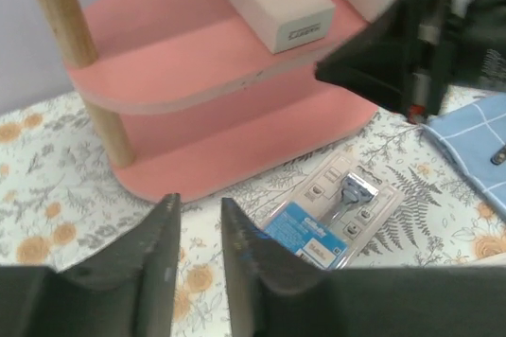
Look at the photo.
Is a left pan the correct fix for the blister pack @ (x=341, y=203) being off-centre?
no
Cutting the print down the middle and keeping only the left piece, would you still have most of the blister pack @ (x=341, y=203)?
no
